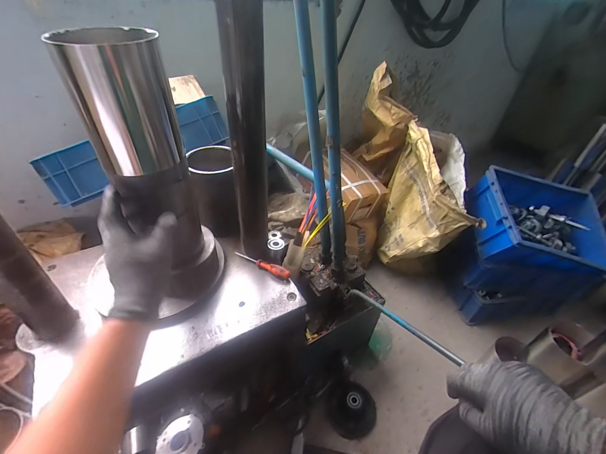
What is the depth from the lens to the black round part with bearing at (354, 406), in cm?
84.6
